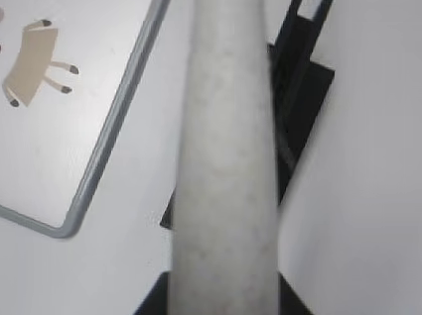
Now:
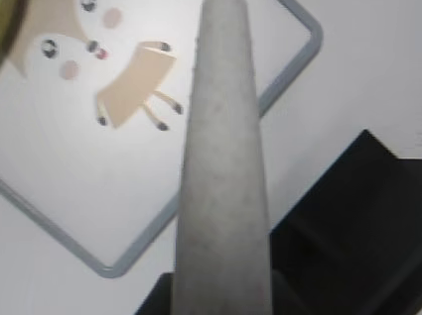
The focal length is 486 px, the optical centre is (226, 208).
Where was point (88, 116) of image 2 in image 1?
[1, 103]
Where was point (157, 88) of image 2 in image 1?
[51, 59]
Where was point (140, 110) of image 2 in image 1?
[43, 82]
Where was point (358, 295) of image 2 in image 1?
hidden
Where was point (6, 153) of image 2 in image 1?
out of view
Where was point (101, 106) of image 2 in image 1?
[9, 91]
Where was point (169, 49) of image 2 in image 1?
[49, 23]
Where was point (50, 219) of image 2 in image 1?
[0, 203]
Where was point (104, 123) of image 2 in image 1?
[16, 104]
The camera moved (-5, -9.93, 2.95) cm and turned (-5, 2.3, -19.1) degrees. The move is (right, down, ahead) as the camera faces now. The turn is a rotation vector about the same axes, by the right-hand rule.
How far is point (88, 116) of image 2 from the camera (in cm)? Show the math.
In image 1: (1, 103)
Lens distortion: small
With the camera's turn undone = (1, 103) rotated by (5, -2.3, 19.1) degrees = (27, -19)
Shift in y = -19 - 116 = -135 px
Pixels from centre = -19 - 208 = -227 px
Depth = (focal length * move down - pixels from centre * move ahead) / shift = (486 * (-9.93) - (-227) * 2.95) / (-135) = (-4825.98 - (-669.65)) / (-135) = -4156.33 / (-135) = 30.8 cm
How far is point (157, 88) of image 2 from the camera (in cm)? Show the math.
In image 1: (51, 59)
Lens distortion: small
With the camera's turn undone = (51, 59) rotated by (5, -2.3, 19.1) degrees = (91, -46)
Shift in y = -46 - 88 = -134 px
Pixels from centre = -46 - 208 = -254 px
Depth = (focal length * move down - pixels from centre * move ahead) / shift = (486 * (-9.93) - (-254) * 2.95) / (-134) = (-4825.98 - (-749.3)) / (-134) = -4076.68 / (-134) = 30.4 cm
